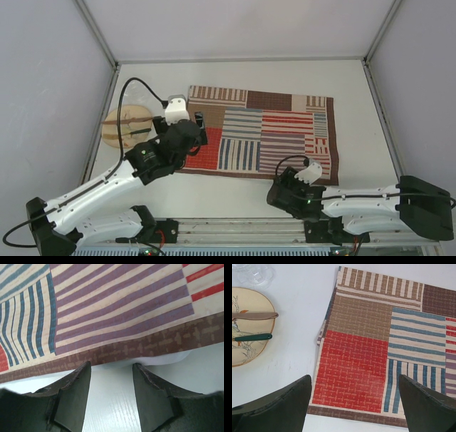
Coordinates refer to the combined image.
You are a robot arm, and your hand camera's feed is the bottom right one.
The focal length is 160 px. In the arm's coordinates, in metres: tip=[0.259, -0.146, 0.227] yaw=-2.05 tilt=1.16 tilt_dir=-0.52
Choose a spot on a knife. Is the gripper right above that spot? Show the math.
Knife: pixel (252, 316)
Where the gripper would land: (348, 394)
Gap right in the picture ≈ -0.228 m
Gap up in the picture ≈ 0.178 m
Picture right, in the arm's axes = (cos(yaw), sin(yaw)) = (cos(-2.05), sin(-2.05)) = (-0.461, -0.887)
Picture up, in the arm's axes = (-sin(yaw), cos(yaw)) = (0.887, -0.461)
Move = gap right * picture right + gap up * picture up = -0.228 * (-0.461, -0.887) + 0.178 * (0.887, -0.461) = (0.263, 0.120) m
Goal = tip + move = (0.259, -0.146) + (0.263, 0.120) = (0.522, -0.026) m
Length of the move = sqrt(0.263^2 + 0.120^2) = 0.289 m
Lined up (within 0.02 m)? 0.289 >= 0.02, so no
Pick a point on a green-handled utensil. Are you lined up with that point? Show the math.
Green-handled utensil: pixel (252, 337)
Where the gripper would land: (348, 394)
Gap right in the picture ≈ -0.215 m
Gap up in the picture ≈ 0.121 m
Picture right, in the arm's axes = (cos(yaw), sin(yaw)) = (cos(-2.05), sin(-2.05)) = (-0.461, -0.887)
Picture up, in the arm's axes = (-sin(yaw), cos(yaw)) = (0.887, -0.461)
Move = gap right * picture right + gap up * picture up = -0.215 * (-0.461, -0.887) + 0.121 * (0.887, -0.461) = (0.206, 0.135) m
Goal = tip + move = (0.259, -0.146) + (0.206, 0.135) = (0.465, -0.011) m
Length of the move = sqrt(0.206^2 + 0.135^2) = 0.246 m
Lined up (within 0.02 m)? 0.246 >= 0.02, so no
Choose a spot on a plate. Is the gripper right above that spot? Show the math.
Plate: pixel (258, 304)
Where the gripper would land: (348, 394)
Gap right in the picture ≈ -0.223 m
Gap up in the picture ≈ 0.215 m
Picture right, in the arm's axes = (cos(yaw), sin(yaw)) = (cos(-2.05), sin(-2.05)) = (-0.461, -0.887)
Picture up, in the arm's axes = (-sin(yaw), cos(yaw)) = (0.887, -0.461)
Move = gap right * picture right + gap up * picture up = -0.223 * (-0.461, -0.887) + 0.215 * (0.887, -0.461) = (0.294, 0.099) m
Goal = tip + move = (0.259, -0.146) + (0.294, 0.099) = (0.553, -0.047) m
Length of the move = sqrt(0.294^2 + 0.099^2) = 0.310 m
Lined up (within 0.02 m)? 0.310 >= 0.02, so no
